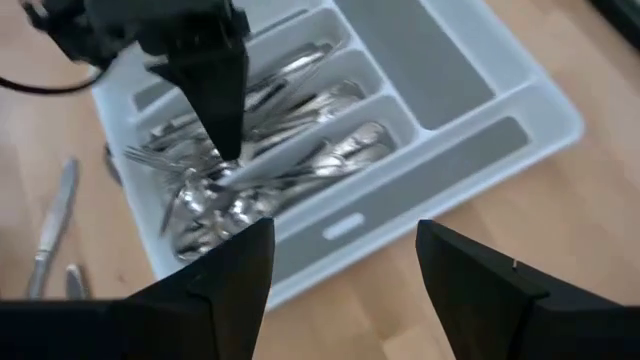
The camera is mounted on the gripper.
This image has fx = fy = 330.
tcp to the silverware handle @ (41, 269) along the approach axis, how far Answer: Around 18.4 centimeters forward.
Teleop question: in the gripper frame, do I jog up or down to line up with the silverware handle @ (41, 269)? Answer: The gripper should go down.
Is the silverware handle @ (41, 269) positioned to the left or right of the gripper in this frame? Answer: I'd say left.
